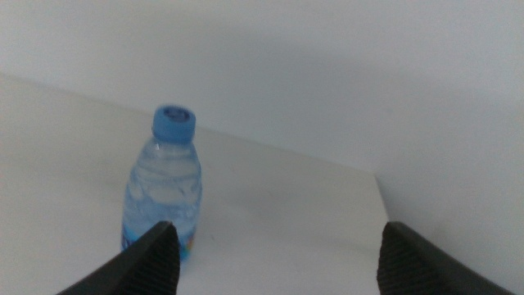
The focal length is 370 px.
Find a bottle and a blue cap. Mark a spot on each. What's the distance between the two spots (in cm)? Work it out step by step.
Bottle: pixel (151, 208), depth ≈ 31.0 cm
Blue cap: pixel (175, 119), depth ≈ 28.8 cm
Gap across the image ≈ 7.7 cm
Depth gap = 31.0 - 28.8 = 2.2 cm
Total distance = √(gap across the image² + depth gap²) = √(7.7² + 2.2²) = 8.0 cm
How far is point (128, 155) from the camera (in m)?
0.483
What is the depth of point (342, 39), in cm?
51.2
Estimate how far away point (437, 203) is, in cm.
63.3
